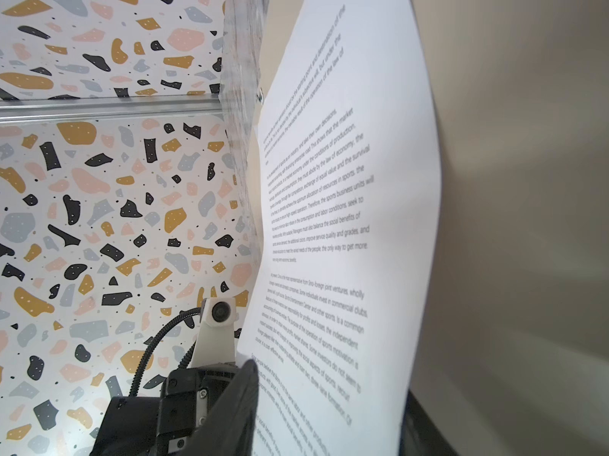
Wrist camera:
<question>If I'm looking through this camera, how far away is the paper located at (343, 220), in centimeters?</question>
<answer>Around 12.9 centimeters</answer>
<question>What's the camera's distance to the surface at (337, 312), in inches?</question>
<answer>Around 5.1 inches</answer>
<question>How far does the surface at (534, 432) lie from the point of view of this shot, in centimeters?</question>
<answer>Around 6.7 centimeters</answer>
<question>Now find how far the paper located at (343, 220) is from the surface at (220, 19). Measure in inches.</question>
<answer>Around 17.5 inches</answer>
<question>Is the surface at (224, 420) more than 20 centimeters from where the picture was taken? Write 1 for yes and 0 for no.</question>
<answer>0</answer>
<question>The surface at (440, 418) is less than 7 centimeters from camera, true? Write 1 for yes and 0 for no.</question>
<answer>0</answer>
